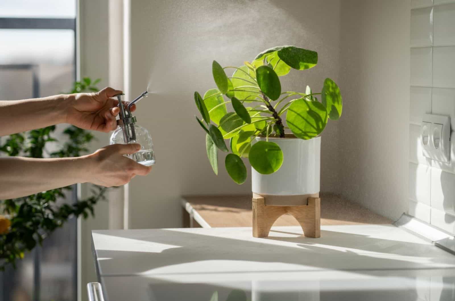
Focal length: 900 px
Operator: Exceeds 0.09 m in width: the white ceramic pot located at <291, 170>? (yes/no)
Robot: yes
Operator: What's the biggest dimension of the wooden plant stand located at <296, 211>?
Robot: 0.14 m
Operator: What does the glass spray bottle located at <134, 133> measure across?
Robot: 0.08 m
Operator: What length does the glass spray bottle located at <134, 133> have?
Robot: 0.15 m
Operator: Estimate the pilea peperomioides plant located at <262, 110>'s real width, not how big it looks in the image.
Robot: 0.28 m
